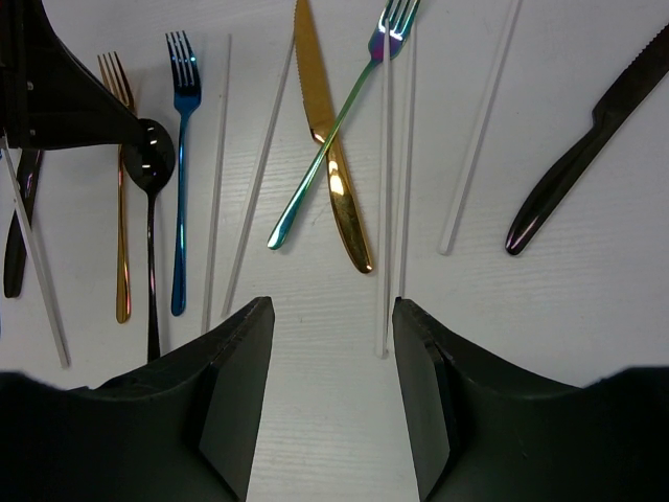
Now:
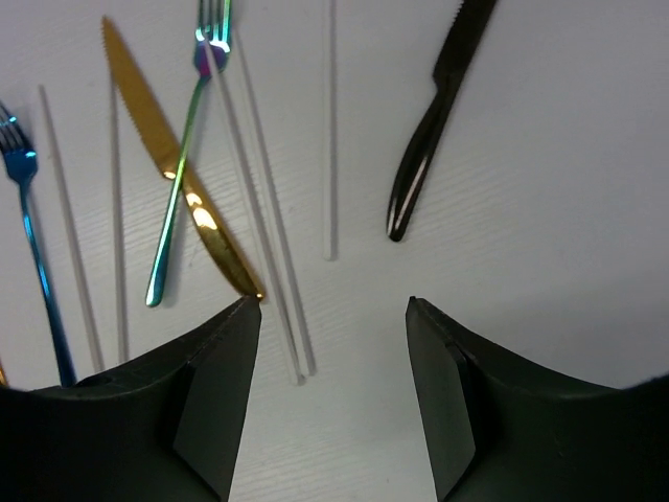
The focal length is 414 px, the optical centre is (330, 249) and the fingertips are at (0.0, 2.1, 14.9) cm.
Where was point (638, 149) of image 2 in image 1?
out of view
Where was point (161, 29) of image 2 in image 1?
[348, 10]
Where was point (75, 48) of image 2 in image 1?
[268, 9]
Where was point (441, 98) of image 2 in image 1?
[594, 134]
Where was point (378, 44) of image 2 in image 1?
[547, 69]
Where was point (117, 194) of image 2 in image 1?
[268, 143]
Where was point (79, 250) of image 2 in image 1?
[221, 183]
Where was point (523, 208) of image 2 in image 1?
[648, 259]
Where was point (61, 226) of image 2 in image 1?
[209, 159]
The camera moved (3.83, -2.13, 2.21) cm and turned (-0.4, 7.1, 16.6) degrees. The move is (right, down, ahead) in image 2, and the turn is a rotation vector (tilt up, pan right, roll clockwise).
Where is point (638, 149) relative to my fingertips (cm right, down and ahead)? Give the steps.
Same point in image 1: out of view, so can't triangulate
Depth ≈ 23.3 cm
Right of the camera ≈ 17.6 cm
Down from the camera ≈ -5.7 cm
From the fingertips = (right, down, depth) - fingertips = (17.6, -5.7, 23.3) - (0.0, 2.1, 14.9) = (17.6, -7.8, 8.4) cm
Would the fingertips close on that exact spot? no
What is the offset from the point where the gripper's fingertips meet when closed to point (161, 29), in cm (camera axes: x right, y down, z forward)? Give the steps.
Same point in image 1: (348, 10)
Lens distortion: small
With the camera's turn undone = (348, 10) rotated by (0.4, -7.1, -16.6) degrees = (227, 15)
Disparity in x = 227 - 161 = 66 px
Pixels from centre = 227 - 330 = -103 px
Depth = (focal length × move right - pixels from centre × move ahead) / disparity = (414 × 3.83 - (-103) × 2.21) / 66 = (1585.62 - (-227.63)) / 66 = 1813.25 / 66 = 27.5 cm
Right of the camera ≈ -11.5 cm
Down from the camera ≈ -14.8 cm
From the fingertips = (right, down, depth) - fingertips = (-11.5, -14.8, 27.5) - (0.0, 2.1, 14.9) = (-11.5, -16.9, 12.6) cm
Would the fingertips close on that exact spot? no
